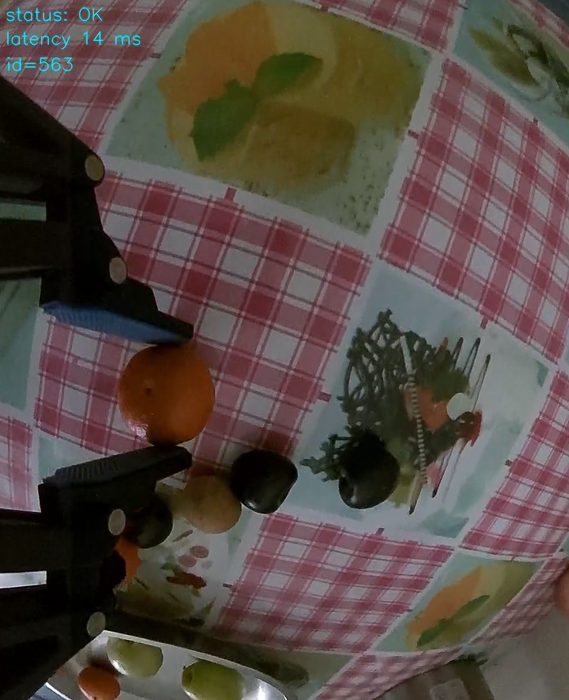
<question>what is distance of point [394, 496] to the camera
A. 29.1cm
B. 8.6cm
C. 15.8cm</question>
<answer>C</answer>
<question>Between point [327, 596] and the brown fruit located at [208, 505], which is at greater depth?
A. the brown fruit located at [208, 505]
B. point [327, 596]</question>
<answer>B</answer>
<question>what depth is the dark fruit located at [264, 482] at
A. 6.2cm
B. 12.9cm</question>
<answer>B</answer>
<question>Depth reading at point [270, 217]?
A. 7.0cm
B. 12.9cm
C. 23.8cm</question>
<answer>B</answer>
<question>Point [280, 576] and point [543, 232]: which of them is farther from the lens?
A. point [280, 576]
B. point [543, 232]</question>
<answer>A</answer>
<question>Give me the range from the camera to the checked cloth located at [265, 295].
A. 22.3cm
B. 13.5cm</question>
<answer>B</answer>
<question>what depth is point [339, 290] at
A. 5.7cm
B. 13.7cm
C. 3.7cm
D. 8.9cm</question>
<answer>B</answer>
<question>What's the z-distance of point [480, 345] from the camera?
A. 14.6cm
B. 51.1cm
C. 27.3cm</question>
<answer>A</answer>
